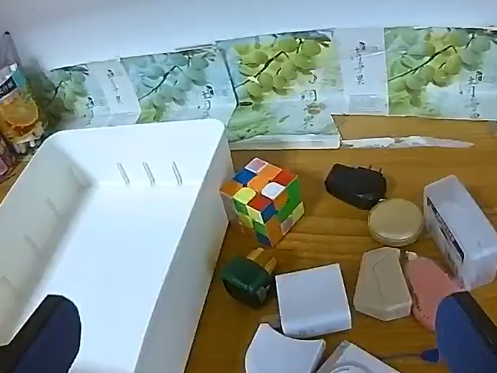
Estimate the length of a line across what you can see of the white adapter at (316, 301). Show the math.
Real size ≈ 5.7 cm
Edges: (279, 309), (347, 296)
Apparent size = √((347 − 279)² + (309 − 296)²) = 69 px
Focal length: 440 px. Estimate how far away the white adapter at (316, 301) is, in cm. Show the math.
Depth = focal length × real size / apparent size = 440 × 5.7 / 69 = 36.3 cm
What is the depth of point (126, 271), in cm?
45.0
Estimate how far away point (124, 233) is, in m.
0.49
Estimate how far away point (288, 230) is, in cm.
44.8
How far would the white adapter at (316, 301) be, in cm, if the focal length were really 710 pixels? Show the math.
Depth = focal length × real size / apparent size = 710 × 5.7 / 69 = 58.7 cm
